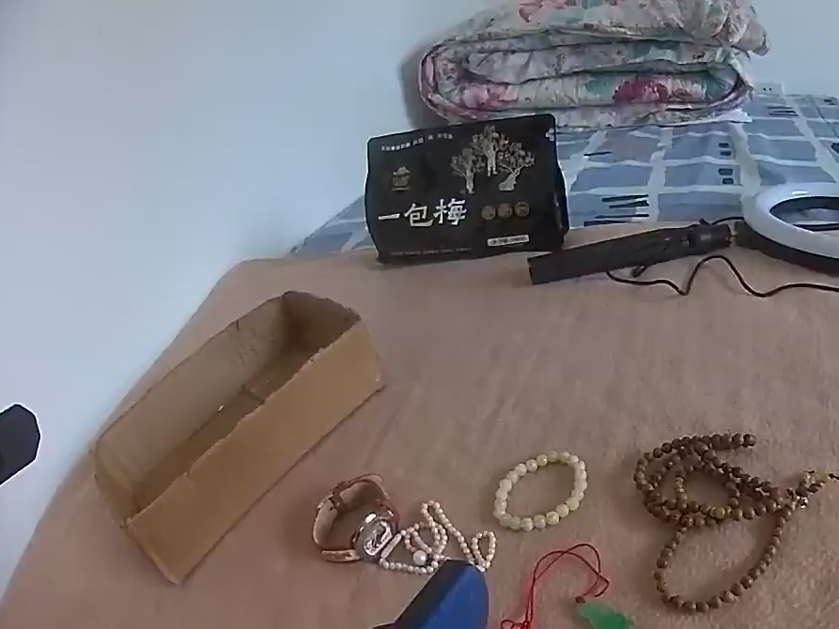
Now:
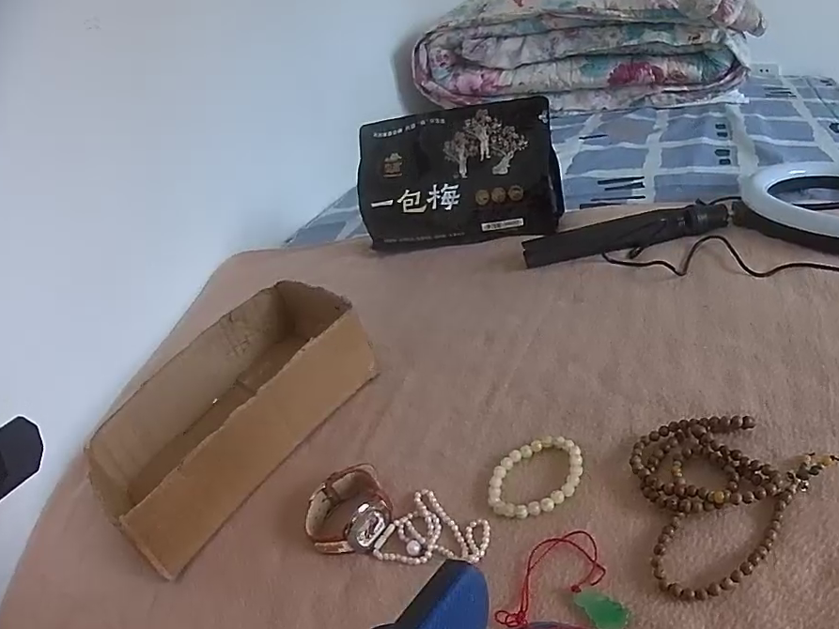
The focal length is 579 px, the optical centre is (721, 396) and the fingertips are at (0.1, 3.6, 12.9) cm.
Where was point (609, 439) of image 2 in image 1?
[613, 455]
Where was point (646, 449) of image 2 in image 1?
[650, 465]
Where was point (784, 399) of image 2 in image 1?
[785, 418]
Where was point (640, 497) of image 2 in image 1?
[643, 511]
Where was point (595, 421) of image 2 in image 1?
[599, 437]
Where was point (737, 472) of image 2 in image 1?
[738, 489]
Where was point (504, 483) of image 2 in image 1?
[509, 496]
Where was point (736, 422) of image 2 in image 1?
[737, 440]
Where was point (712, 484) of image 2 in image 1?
[714, 500]
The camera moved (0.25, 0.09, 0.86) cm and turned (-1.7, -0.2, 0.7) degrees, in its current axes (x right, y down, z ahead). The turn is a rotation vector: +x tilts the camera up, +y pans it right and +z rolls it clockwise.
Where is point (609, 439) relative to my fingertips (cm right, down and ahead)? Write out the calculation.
In image 1: (613, 455)
Lens distortion: small
Corrected for the turn = (613, 455) rotated by (1.7, 0.2, -0.7) degrees = (616, 439)
Shift in x = 616 - 609 = 7 px, too small to triangulate
Estimated depth ≈ 35.6 cm
Right of the camera = (x - centre x) × depth / focal length = (609 - 721) × 35.6 / 579 = -6.9 cm
Down from the camera = (y - centre y) × depth / focal length = (439 - 396) × 35.6 / 579 = 2.6 cm
From the fingertips = (right, down, depth) - fingertips = (-6.9, 2.6, 35.6) - (0.1, 3.6, 12.9) = (-7.0, -1.0, 22.7) cm
If I closed now, would that point be between the fingertips? no
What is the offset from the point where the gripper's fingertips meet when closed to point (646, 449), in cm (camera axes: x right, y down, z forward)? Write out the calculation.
In image 1: (650, 465)
Lens distortion: small
Corrected for the turn = (650, 465) rotated by (1.7, 0.2, -0.7) degrees = (653, 448)
Shift in x = 653 - 646 = 7 px, too small to triangulate
Estimated depth ≈ 35.0 cm
Right of the camera = (x - centre x) × depth / focal length = (646 - 721) × 35.0 / 579 = -4.5 cm
Down from the camera = (y - centre y) × depth / focal length = (449 - 396) × 35.0 / 579 = 3.2 cm
From the fingertips = (right, down, depth) - fingertips = (-4.5, 3.2, 35.0) - (0.1, 3.6, 12.9) = (-4.6, -0.4, 22.1) cm
If I closed now, would that point be between the fingertips? no
